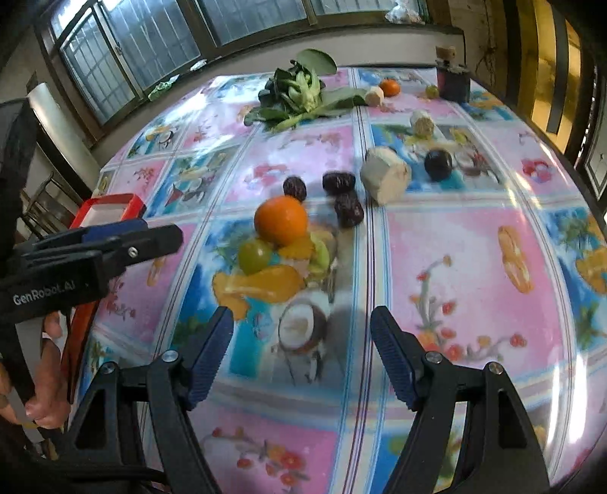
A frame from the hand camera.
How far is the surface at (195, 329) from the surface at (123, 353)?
approx. 8.7 cm
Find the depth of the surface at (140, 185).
approx. 28.8 cm
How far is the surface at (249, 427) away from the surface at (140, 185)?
approx. 35.0 cm
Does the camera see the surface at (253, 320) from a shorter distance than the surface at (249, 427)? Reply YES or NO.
NO
